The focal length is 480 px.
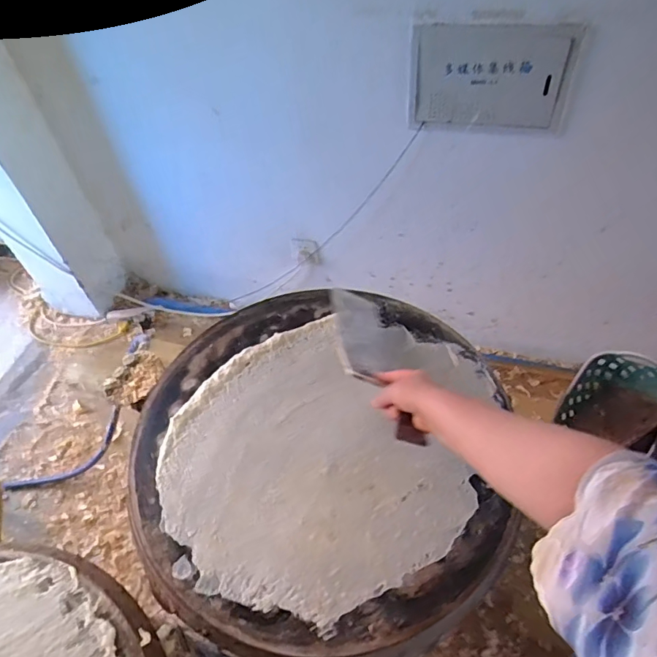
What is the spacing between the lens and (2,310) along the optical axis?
1.90 meters

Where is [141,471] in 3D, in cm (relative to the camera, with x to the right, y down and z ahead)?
(-27.7, 21.1, 71.0)

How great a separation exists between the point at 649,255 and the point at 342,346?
822 millimetres

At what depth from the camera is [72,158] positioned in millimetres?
1455

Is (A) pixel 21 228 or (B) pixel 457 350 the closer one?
(B) pixel 457 350

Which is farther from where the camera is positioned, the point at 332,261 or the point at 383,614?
the point at 332,261

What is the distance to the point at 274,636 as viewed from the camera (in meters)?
0.56

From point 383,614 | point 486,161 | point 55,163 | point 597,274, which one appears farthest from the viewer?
point 55,163

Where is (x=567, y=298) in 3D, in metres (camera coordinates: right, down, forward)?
(0.702, -0.088, 1.413)

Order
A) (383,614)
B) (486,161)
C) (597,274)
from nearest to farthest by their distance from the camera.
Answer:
1. (383,614)
2. (486,161)
3. (597,274)

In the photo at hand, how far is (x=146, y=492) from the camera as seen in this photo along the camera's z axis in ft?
2.25

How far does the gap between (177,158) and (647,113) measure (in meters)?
1.19

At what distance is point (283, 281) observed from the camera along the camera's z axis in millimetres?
1631

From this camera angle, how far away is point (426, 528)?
0.63 meters

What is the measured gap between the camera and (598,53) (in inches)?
34.12

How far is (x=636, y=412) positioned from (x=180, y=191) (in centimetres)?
135.3

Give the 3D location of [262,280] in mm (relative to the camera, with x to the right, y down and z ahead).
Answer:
(-229, -165, 1670)

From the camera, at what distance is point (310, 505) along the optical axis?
0.65 metres

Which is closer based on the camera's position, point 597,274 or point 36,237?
point 597,274

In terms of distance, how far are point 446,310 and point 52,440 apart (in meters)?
1.33

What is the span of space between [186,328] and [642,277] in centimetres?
144.6

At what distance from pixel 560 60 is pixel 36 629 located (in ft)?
3.98

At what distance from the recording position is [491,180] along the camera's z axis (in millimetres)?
1173
